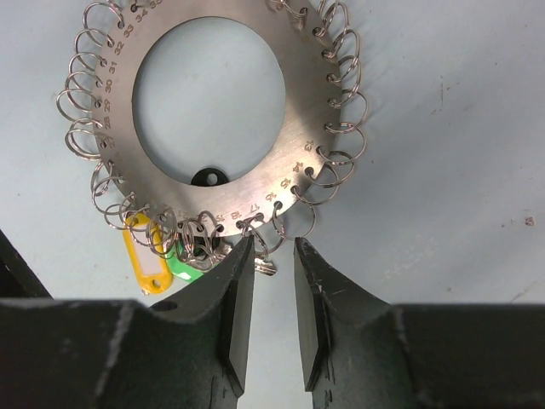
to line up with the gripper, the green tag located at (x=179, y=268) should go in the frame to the right.
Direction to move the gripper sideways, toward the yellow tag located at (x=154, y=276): left.
